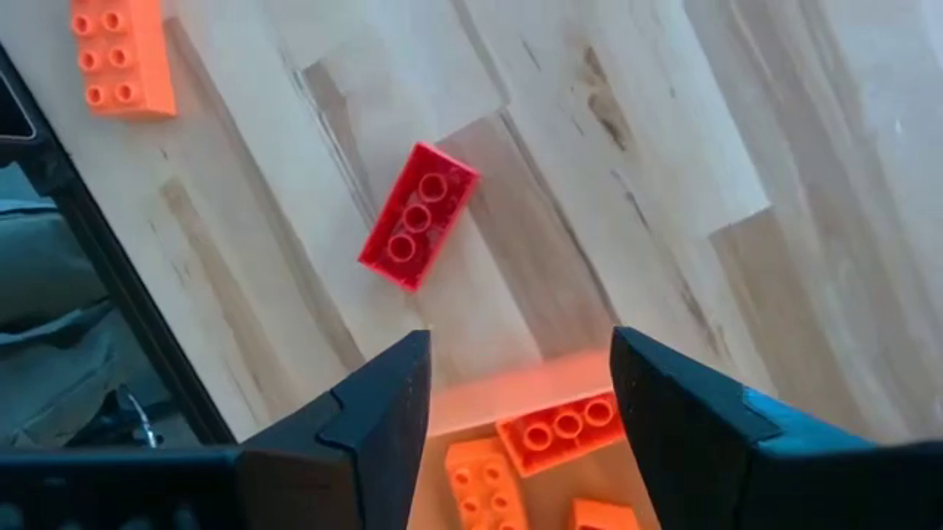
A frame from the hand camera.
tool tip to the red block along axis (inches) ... 5
